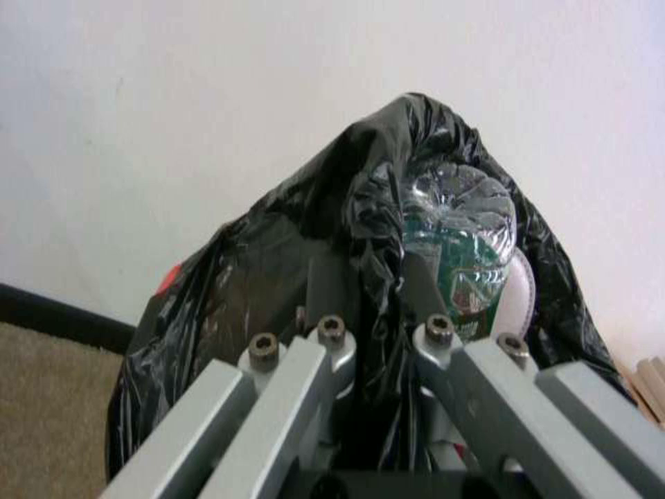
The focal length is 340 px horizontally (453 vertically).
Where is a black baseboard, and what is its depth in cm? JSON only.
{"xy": [24, 309], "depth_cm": 47.4}
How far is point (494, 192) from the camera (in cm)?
14.5
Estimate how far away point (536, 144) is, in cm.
46.6
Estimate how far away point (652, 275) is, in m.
0.673
